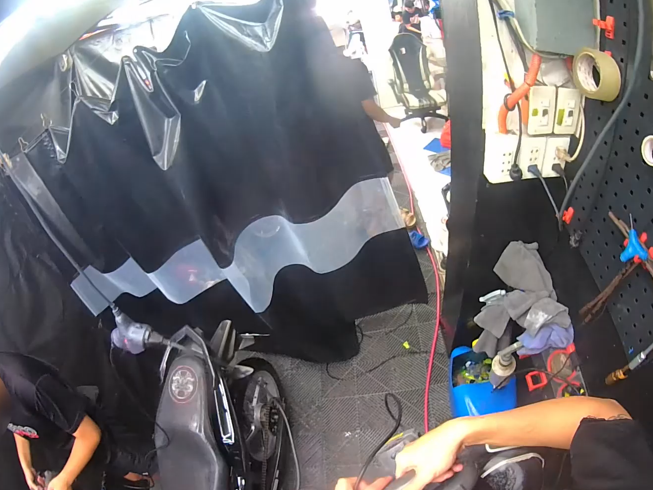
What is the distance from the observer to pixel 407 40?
2837mm

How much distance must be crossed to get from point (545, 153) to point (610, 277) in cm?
33.1

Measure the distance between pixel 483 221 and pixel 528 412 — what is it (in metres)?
0.605

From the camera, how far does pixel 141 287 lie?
143.8 centimetres

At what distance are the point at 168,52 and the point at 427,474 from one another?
1031 millimetres

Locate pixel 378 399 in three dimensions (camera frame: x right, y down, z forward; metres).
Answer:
(0.269, 0.821, 1.458)

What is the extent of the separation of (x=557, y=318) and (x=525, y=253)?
0.239 m

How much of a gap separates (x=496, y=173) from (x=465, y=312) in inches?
26.96

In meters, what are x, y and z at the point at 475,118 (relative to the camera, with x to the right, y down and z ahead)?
(0.342, -0.297, 0.604)

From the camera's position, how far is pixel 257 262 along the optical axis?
4.118 feet

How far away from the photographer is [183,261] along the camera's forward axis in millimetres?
2044

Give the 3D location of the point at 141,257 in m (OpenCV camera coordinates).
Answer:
(-0.789, 0.046, 1.129)

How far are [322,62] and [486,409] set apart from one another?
4.444ft

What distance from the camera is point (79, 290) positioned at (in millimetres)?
1228

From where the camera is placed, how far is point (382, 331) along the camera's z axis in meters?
1.754

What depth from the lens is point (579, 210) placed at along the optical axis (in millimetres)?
548

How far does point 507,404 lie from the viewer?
3.214 feet

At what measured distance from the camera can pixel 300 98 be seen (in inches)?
29.67
